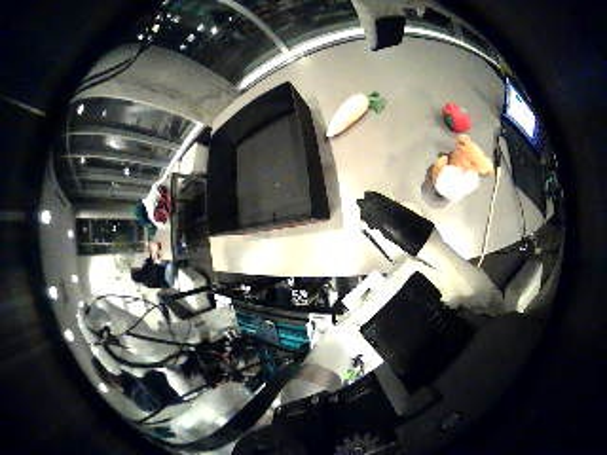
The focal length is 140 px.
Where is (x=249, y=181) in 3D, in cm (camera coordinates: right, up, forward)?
(-19.8, 16.6, 51.7)

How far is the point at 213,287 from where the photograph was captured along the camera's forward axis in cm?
129.0

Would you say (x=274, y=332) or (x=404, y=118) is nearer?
(x=404, y=118)

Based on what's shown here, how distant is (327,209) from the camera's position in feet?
1.19

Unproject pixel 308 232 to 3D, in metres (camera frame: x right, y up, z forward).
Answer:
(0.020, -0.023, 0.412)

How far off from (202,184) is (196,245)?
100.3 cm

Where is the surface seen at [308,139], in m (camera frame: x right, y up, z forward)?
(0.016, 0.199, 0.304)

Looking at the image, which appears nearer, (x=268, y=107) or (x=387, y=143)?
(x=387, y=143)

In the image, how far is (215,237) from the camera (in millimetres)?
641

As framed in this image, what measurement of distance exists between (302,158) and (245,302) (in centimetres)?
53.3

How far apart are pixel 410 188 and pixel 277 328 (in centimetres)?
55.9

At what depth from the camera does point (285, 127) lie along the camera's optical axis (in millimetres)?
443

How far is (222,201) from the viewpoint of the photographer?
48.3 cm

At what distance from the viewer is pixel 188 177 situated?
1332 mm

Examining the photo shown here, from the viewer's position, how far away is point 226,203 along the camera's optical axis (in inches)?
19.53

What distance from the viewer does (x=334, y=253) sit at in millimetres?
375

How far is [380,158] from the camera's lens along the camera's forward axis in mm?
319

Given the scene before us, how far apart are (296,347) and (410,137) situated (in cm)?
69.2

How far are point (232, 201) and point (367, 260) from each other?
0.50m

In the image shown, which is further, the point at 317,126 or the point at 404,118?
the point at 317,126

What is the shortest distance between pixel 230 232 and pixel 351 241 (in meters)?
0.33

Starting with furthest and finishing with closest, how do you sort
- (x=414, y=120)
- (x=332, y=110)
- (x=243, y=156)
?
(x=243, y=156), (x=332, y=110), (x=414, y=120)

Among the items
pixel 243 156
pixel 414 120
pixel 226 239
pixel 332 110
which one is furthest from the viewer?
pixel 226 239
